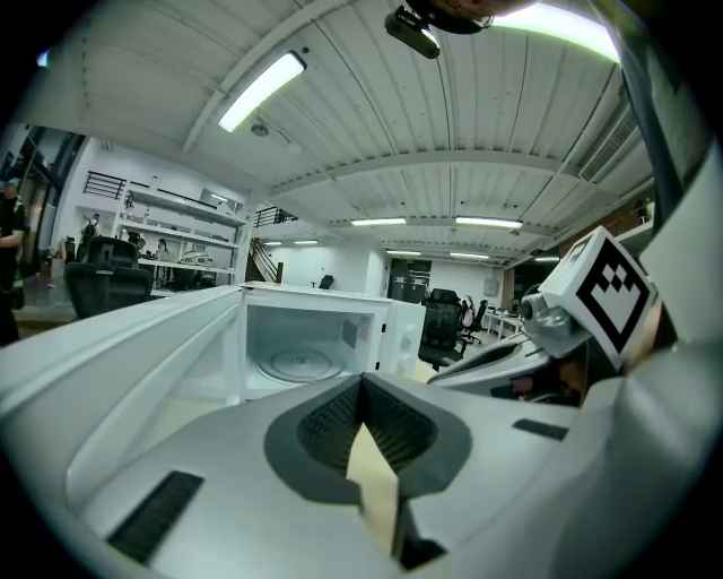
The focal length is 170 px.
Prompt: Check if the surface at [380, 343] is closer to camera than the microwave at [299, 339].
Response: yes

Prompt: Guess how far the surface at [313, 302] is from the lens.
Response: 34.4 centimetres

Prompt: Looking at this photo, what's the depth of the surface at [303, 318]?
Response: 60.2 centimetres

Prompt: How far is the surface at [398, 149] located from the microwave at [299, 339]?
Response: 257.3 centimetres

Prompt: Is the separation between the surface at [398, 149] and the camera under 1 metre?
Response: no

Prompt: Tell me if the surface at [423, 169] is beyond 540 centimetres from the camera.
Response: no

